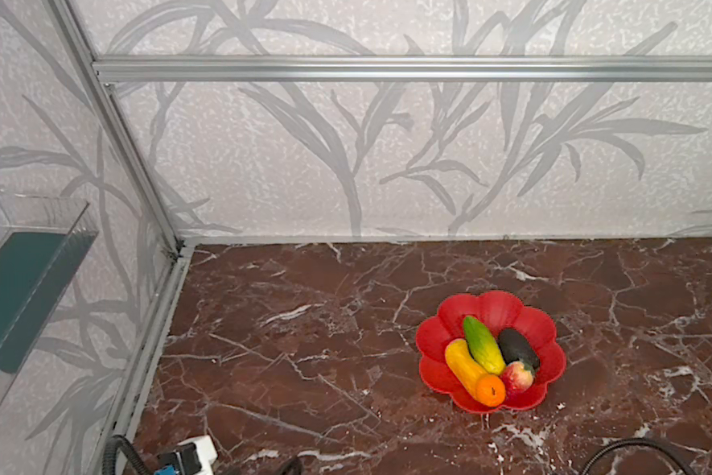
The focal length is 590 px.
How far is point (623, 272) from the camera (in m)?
1.192
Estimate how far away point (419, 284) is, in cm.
116.9
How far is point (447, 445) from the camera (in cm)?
95.3
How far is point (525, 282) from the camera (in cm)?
116.9
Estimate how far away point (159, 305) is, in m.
1.184
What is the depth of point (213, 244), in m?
1.246
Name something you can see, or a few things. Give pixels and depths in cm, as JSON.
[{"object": "yellow fake squash", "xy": [459, 358], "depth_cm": 100.9}, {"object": "dark fake avocado", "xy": [513, 346], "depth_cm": 102.1}, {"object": "green yellow fake cucumber", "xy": [482, 346], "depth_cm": 102.2}]
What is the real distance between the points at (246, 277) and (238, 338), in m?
0.148
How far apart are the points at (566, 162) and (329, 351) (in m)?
0.576
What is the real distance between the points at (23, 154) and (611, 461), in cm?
98.1
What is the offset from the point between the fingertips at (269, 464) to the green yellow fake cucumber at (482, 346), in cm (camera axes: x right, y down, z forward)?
28.4, -11.4, 31.0
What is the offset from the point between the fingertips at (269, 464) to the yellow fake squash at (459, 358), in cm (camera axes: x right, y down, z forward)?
24.5, -9.5, 29.7
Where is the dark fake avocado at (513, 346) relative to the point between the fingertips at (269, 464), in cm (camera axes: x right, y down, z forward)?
33.8, -11.4, 30.9
